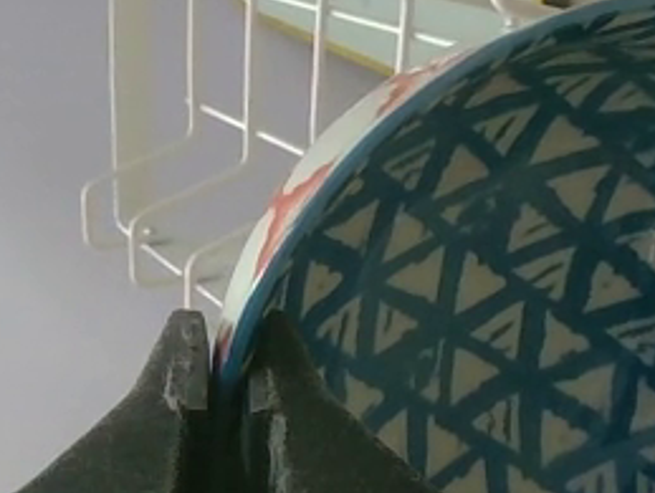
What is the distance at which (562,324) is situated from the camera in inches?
7.10

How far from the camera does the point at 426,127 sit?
0.511 feet

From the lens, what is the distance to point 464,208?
0.17 metres

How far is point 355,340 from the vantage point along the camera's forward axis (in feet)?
0.53

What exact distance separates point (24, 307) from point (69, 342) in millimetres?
40

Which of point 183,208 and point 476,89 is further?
point 183,208

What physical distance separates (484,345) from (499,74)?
4.9cm

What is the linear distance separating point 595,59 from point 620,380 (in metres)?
0.06

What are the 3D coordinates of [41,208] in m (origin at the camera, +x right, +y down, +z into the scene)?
(-0.197, -0.026, 0.671)

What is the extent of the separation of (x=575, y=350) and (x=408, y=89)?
0.07 meters

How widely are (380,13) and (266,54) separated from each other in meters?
0.10

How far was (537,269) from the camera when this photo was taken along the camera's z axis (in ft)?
0.58

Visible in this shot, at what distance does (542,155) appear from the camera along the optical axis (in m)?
0.17

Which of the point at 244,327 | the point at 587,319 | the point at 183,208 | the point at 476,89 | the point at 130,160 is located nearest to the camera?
the point at 244,327

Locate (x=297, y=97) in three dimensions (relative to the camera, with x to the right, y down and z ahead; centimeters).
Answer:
(-2.1, -10.1, 67.4)

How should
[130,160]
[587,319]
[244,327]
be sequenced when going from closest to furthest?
1. [244,327]
2. [587,319]
3. [130,160]

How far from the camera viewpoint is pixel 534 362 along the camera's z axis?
0.592ft

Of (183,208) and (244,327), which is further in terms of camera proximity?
(183,208)

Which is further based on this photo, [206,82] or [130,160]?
[206,82]

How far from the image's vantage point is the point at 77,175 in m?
0.67

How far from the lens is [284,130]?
0.67 metres

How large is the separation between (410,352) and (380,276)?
1.5 centimetres

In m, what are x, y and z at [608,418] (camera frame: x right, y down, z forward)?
(0.050, 0.031, 0.184)
